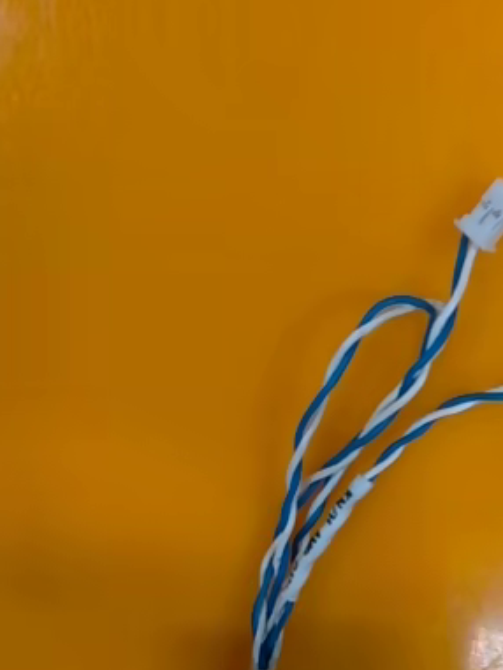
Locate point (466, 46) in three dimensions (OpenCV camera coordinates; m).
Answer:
(0.028, -0.037, 0.090)

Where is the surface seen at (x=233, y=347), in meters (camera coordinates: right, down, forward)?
(-0.003, 0.002, 0.103)

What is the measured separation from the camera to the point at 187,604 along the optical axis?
115mm

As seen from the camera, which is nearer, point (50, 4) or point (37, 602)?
point (50, 4)

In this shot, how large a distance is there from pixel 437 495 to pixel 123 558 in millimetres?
52

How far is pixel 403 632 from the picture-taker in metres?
0.114

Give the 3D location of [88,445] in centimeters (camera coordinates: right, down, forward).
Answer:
(-2.5, 1.7, 10.8)

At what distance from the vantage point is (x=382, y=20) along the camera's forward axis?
0.296ft

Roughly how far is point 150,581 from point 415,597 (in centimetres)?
4.5

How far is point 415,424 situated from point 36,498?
6.1cm

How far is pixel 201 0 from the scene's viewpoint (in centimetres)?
9.1

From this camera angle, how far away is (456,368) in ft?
0.332

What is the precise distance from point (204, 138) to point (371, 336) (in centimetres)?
3.6

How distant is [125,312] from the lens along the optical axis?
102mm

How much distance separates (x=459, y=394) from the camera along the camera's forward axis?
10.2 centimetres

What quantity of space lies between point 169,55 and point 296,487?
0.063 metres

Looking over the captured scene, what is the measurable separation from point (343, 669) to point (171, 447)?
5.1cm

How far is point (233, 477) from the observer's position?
0.108 meters

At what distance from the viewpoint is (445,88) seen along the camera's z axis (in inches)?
3.62
